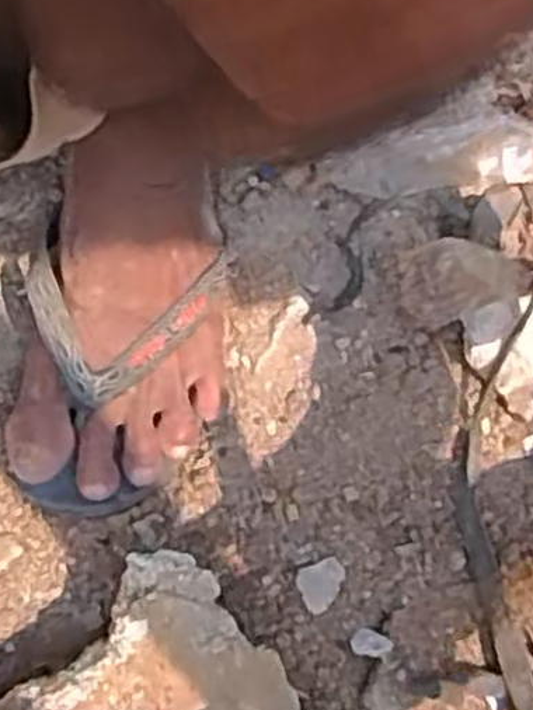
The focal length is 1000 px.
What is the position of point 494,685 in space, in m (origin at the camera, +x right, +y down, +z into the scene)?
(0.110, 0.160, 0.482)

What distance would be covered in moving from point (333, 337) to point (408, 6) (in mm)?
417

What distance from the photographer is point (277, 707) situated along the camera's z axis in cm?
42.3

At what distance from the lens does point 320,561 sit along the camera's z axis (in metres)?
0.513

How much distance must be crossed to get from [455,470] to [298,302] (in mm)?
126

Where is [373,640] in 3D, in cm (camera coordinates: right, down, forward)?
(5.2, 13.9, 48.3)

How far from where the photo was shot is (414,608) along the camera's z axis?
1.636ft

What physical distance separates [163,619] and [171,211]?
192 mm

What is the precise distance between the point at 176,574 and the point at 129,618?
27 millimetres

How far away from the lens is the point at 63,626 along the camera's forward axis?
49.4cm

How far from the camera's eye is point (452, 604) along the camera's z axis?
19.73 inches

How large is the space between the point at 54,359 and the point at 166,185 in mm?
100

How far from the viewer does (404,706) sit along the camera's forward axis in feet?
1.550

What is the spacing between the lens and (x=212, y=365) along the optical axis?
0.519 m

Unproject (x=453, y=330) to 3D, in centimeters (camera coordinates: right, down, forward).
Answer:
(10.4, -1.3, 55.5)

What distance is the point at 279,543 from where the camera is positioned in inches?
20.30

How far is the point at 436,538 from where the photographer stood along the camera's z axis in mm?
519

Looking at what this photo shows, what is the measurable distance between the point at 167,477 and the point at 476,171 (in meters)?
0.244
